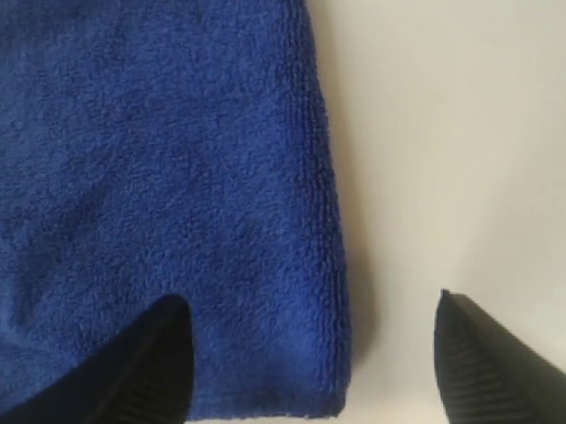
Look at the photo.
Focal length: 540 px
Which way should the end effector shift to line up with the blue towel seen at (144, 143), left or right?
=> left
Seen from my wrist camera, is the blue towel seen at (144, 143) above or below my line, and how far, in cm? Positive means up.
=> +3.6
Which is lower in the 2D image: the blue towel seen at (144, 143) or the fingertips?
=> the fingertips
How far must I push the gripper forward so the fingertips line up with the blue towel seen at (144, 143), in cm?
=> 2.7
